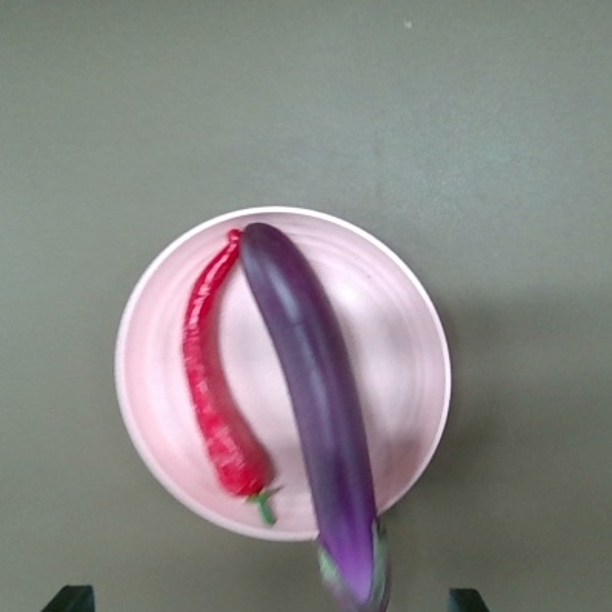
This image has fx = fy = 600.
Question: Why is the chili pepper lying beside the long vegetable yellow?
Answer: The chili pepper is actually red, not yellow.

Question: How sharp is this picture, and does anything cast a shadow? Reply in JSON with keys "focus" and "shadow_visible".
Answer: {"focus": "slightly soft", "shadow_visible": true}

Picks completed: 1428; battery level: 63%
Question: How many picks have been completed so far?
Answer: 1428 picks

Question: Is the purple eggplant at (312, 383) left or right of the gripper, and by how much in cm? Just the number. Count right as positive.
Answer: 1.1

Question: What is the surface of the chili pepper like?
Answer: Shiny and wrinkled

